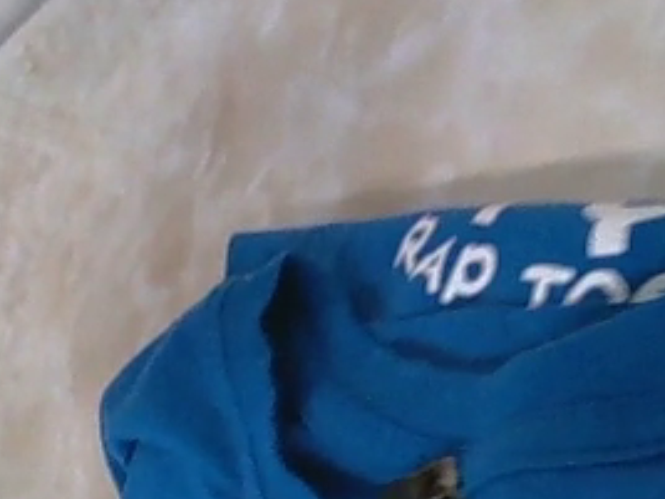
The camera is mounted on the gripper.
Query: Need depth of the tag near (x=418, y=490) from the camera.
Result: 19 cm
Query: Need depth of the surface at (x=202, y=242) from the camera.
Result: 38 cm
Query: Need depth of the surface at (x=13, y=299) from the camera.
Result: 54 cm
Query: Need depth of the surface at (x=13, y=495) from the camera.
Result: 47 cm
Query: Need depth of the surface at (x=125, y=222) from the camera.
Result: 45 cm
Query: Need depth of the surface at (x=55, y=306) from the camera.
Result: 49 cm
